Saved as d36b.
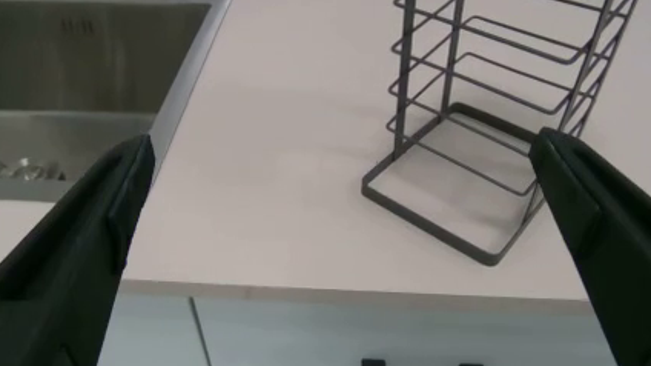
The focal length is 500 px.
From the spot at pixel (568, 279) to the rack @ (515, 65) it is 0.232 meters.
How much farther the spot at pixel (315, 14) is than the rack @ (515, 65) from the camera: 0.081 meters.
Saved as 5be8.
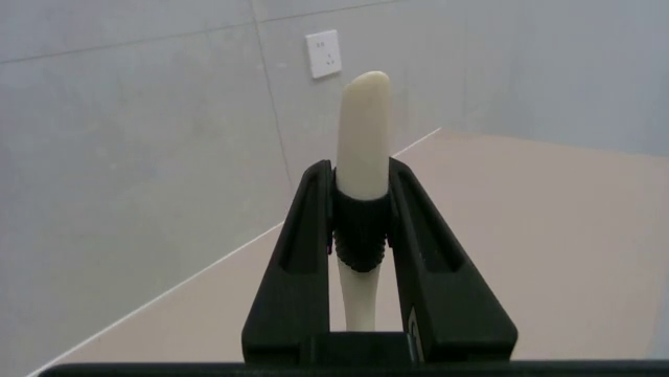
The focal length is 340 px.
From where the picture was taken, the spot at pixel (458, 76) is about 1.012 meters away.
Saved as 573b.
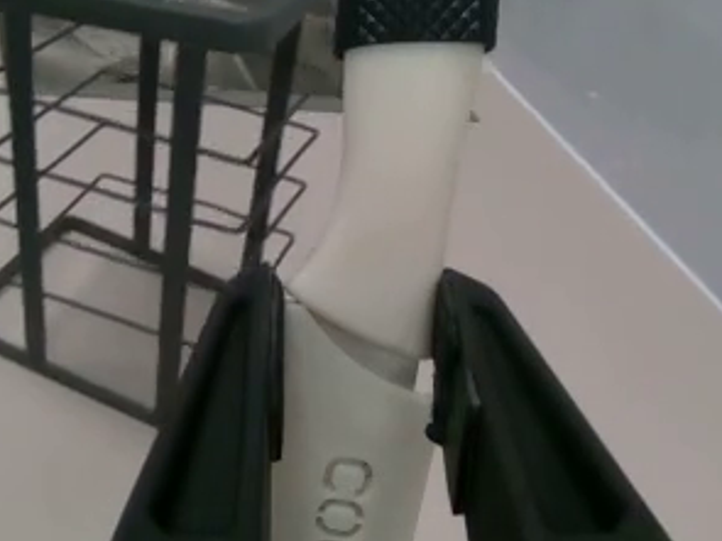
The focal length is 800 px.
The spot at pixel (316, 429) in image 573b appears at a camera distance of 0.116 meters.
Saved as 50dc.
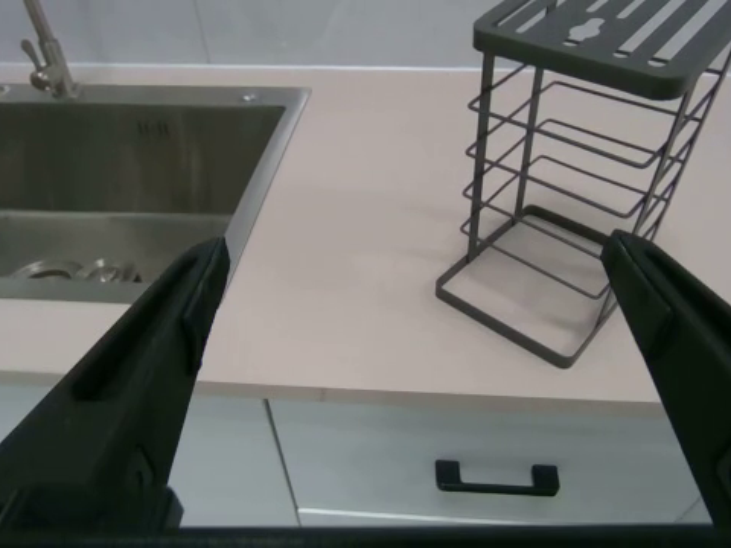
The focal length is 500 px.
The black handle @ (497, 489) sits 0.367 meters from the camera.
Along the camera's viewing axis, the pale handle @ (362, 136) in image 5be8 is 0.093 meters out.
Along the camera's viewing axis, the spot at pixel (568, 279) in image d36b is 0.304 meters out.
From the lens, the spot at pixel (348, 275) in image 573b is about 0.110 meters away.
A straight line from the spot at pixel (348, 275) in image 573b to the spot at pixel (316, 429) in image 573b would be 0.024 meters long.
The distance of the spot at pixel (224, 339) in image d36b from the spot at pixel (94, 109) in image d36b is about 0.453 meters.
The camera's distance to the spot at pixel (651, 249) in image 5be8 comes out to 0.449 meters.
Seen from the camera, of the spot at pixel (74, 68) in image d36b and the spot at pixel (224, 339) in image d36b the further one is the spot at pixel (74, 68) in image d36b.
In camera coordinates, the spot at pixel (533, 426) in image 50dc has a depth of 0.311 meters.
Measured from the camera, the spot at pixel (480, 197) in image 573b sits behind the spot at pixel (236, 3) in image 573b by 0.334 meters.
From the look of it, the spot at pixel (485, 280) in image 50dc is 0.351 meters from the camera.
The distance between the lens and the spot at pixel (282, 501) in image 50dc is 0.412 meters.
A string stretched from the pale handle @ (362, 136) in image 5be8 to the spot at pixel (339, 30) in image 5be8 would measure 0.617 meters.
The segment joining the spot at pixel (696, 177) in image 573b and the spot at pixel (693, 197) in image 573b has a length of 0.015 meters.
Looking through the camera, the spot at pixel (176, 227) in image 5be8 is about 0.502 meters away.
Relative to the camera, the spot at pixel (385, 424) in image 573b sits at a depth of 0.117 meters.
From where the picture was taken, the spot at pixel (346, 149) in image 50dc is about 0.487 meters away.
